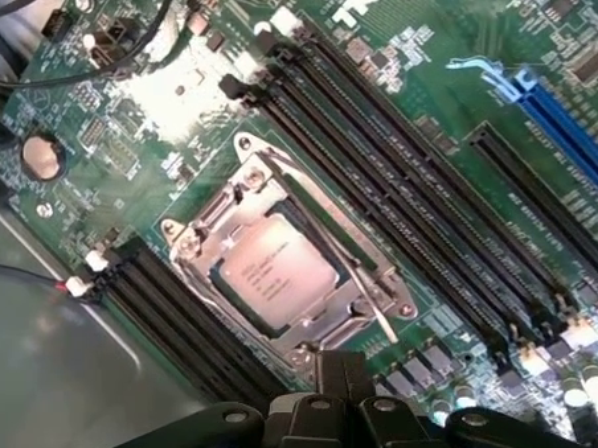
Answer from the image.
Input: Planning a pinch grasp on the cpu: how wide is it? In m, please. Format: JSON
Output: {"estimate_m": 0.044}
Input: How far do you reckon the motherboard at (408, 64) is from the cpu at (275, 271)? In m, please. Format: JSON
Output: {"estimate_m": 0.098}
Input: Where along the depth axis is the cpu, counting from the camera? In m, please. Format: JSON
Output: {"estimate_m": 0.221}
Input: Give me the range from the camera to the motherboard. In m, please. Format: JSON
Output: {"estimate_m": 0.186}
